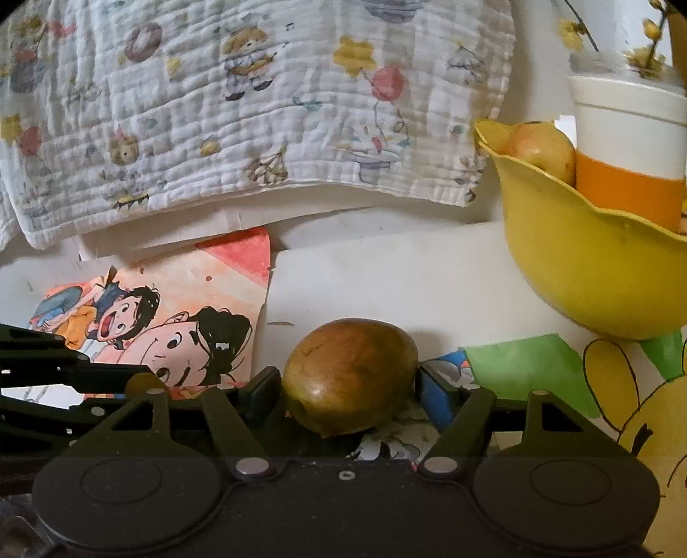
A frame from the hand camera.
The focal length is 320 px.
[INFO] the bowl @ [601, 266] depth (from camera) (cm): 12
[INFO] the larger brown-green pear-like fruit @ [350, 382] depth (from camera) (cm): 12
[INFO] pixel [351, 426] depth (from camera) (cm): 12
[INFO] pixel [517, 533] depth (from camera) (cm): 3
